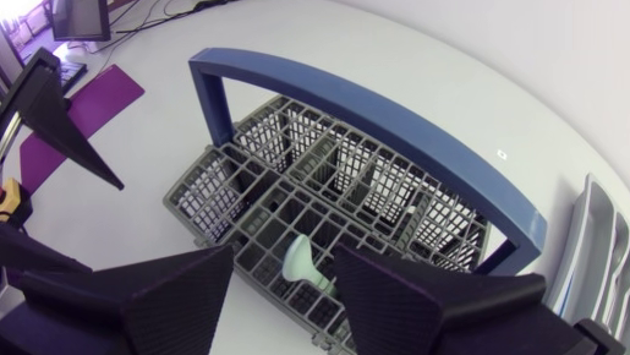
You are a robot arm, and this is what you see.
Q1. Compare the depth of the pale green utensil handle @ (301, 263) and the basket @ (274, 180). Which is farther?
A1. The basket is the farther one.

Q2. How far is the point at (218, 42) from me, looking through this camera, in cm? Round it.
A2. The depth is 55 cm.

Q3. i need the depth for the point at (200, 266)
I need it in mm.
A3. The camera is 76 mm from the point at (200, 266).

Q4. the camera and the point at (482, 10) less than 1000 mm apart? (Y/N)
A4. Y

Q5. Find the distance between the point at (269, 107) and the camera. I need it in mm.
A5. About 244 mm.

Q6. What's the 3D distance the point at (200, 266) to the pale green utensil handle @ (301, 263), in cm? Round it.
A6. Best guess: 7 cm.

